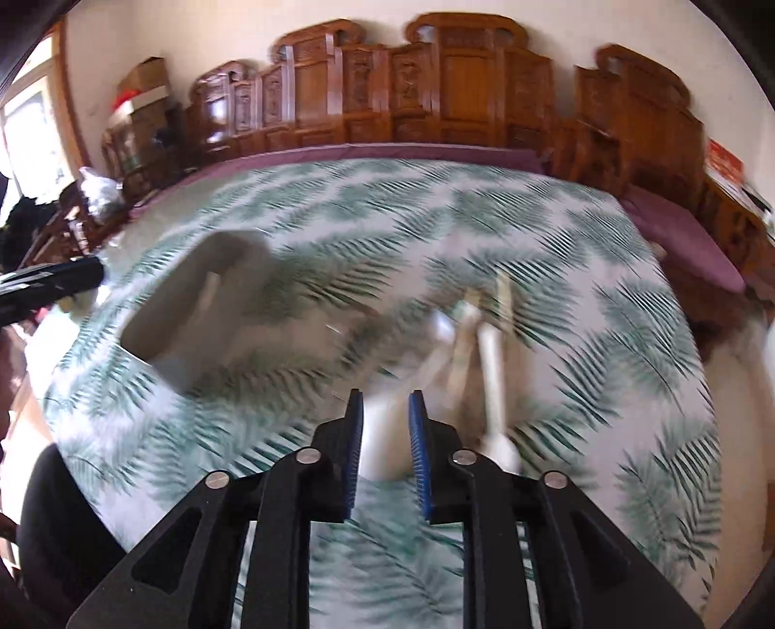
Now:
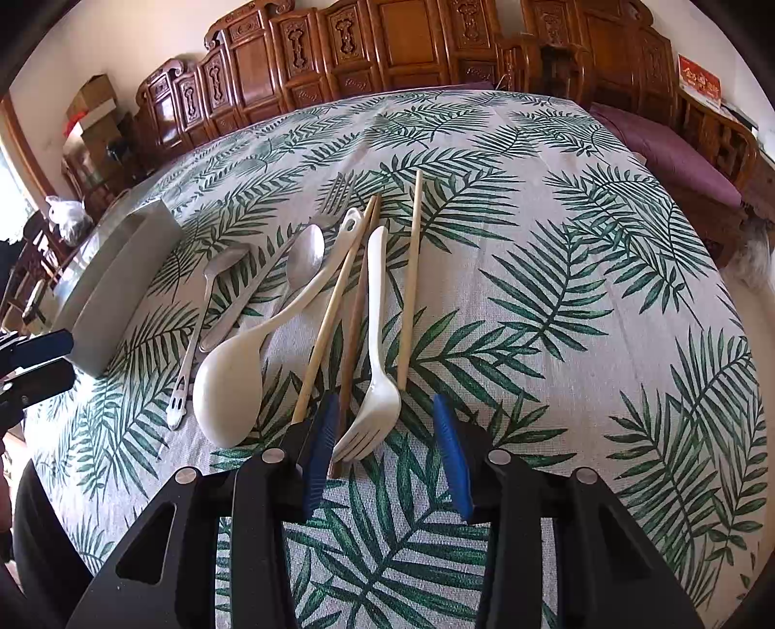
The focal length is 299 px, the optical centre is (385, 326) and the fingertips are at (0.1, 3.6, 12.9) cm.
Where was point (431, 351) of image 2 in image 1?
[521, 418]
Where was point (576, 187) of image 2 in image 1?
[614, 300]
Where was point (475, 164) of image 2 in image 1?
[543, 269]
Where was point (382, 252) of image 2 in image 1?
[497, 348]
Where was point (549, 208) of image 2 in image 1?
[594, 319]
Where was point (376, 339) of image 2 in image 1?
[497, 411]
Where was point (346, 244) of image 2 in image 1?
[463, 332]
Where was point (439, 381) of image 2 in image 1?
[527, 437]
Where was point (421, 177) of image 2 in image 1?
[507, 277]
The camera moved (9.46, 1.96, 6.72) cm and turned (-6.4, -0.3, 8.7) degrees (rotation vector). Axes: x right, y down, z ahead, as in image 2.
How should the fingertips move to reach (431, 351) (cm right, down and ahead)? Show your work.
Same point in image 1: (521, 418)
Lens distortion: too large to triangulate
Depth ≈ 14.6 cm
Right of the camera = (x - centre x) · depth / focal length = (431 - 385) · 14.6 / 299 = 2.2 cm
Down from the camera = (y - centre y) · depth / focal length = (351 - 326) · 14.6 / 299 = 1.2 cm
From the fingertips = (right, down, depth) - fingertips = (2.2, 1.2, 14.6) - (0.1, 3.6, 12.9) = (2.1, -2.4, 1.7) cm
Between the fingers? no
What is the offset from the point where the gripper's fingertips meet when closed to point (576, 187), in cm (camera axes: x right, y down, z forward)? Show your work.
Same point in image 1: (614, 300)
Lens distortion: too large to triangulate
Depth ≈ 20.3 cm
Right of the camera ≈ 16.9 cm
Down from the camera ≈ -12.3 cm
From the fingertips = (right, down, depth) - fingertips = (16.9, -12.3, 20.3) - (0.1, 3.6, 12.9) = (16.8, -15.9, 7.4) cm
Between the fingers? no
